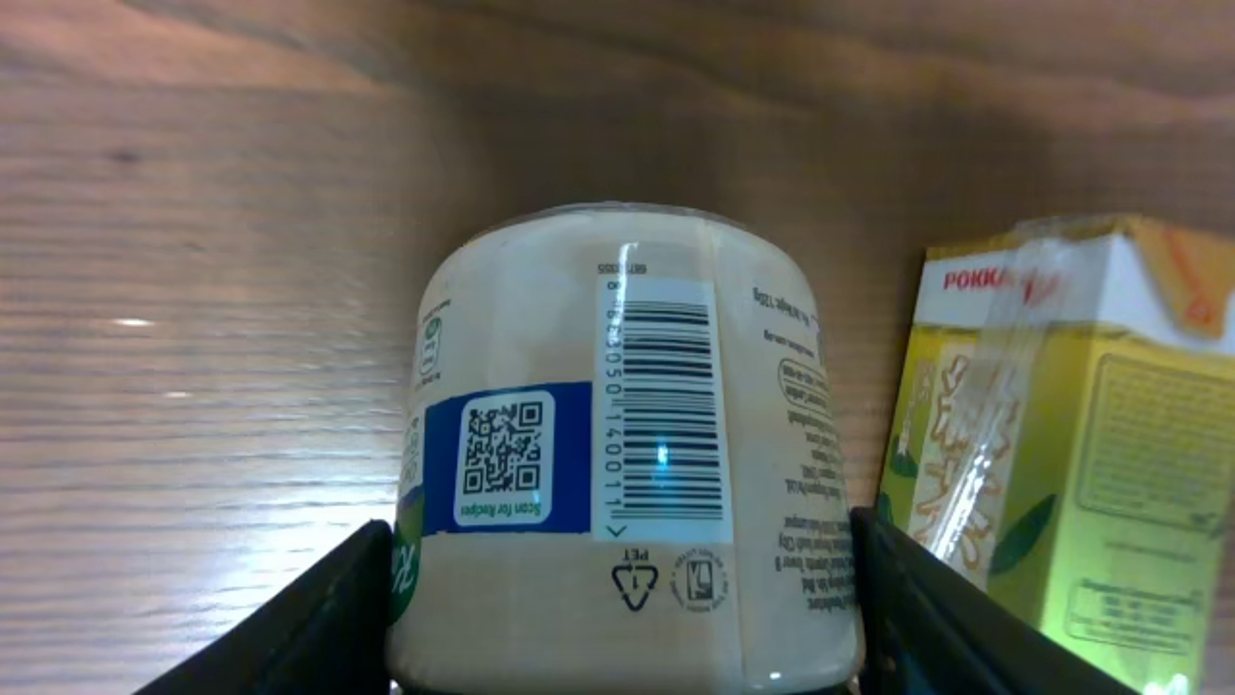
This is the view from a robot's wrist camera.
[INFO] the barcode at pixel <662, 466> longest visible dimension (centimeters): 3
[INFO] distance the yellow-green carton at pixel <1087, 531> to the barcode at pixel <662, 466> (centimeters): 9
[INFO] the yellow-green carton depth from viewpoint (centimeters): 11
[INFO] measured depth of the barcode at pixel <662, 466> (centimeters): 7
